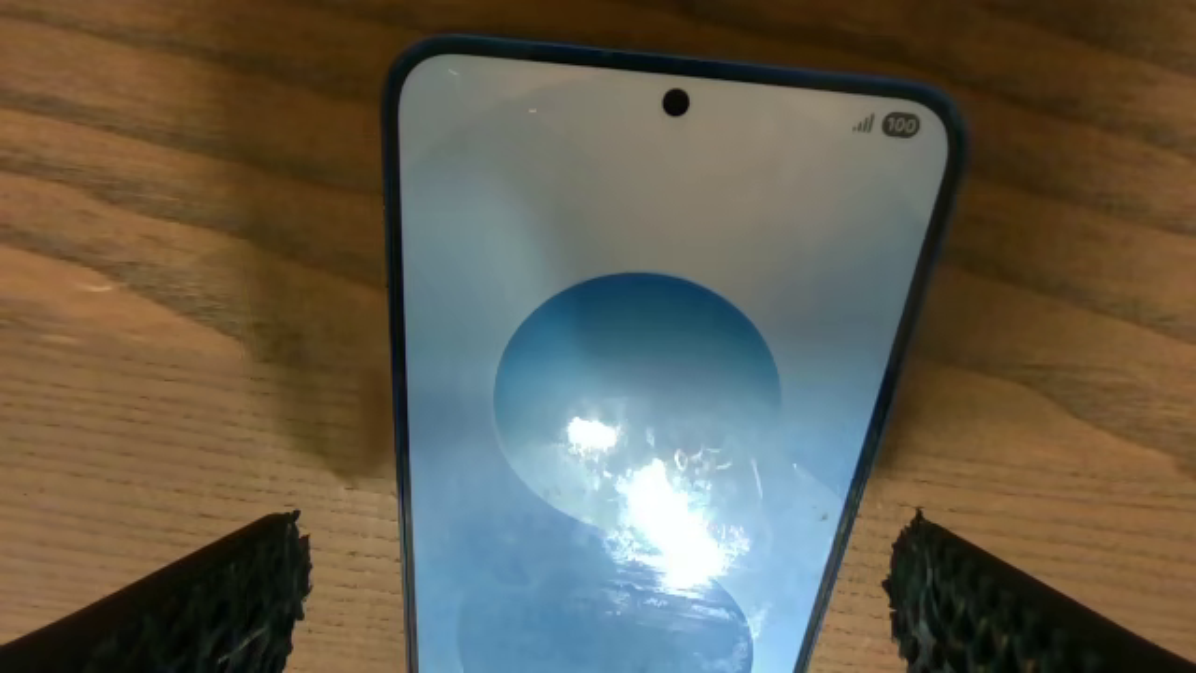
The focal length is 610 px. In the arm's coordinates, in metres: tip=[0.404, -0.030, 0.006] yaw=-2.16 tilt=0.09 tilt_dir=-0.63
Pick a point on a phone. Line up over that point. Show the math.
Phone: at (666, 215)
Spot straight below the gripper: (596, 524)
Error right in the image ~ 0.009 m
Error up in the image ~ 0.052 m
Image right, in the arm's axes = (cos(yaw), sin(yaw)) = (cos(-2.16), sin(-2.16)) = (-0.556, -0.831)
Image up, in the arm's axes = (-sin(yaw), cos(yaw)) = (0.831, -0.556)
Move = error right * image right + error up * image up = 0.009 * (-0.556, -0.831) + 0.052 * (0.831, -0.556) = (0.038, -0.036) m
Goal = tip + move = (0.404, -0.030) + (0.038, -0.036) = (0.442, -0.066) m
Distance to move = sqrt(0.038**2 + (-0.036)**2) = 0.052 m
Lined up to begin with (within 0.02 m)? 0.052 >= 0.02, so no
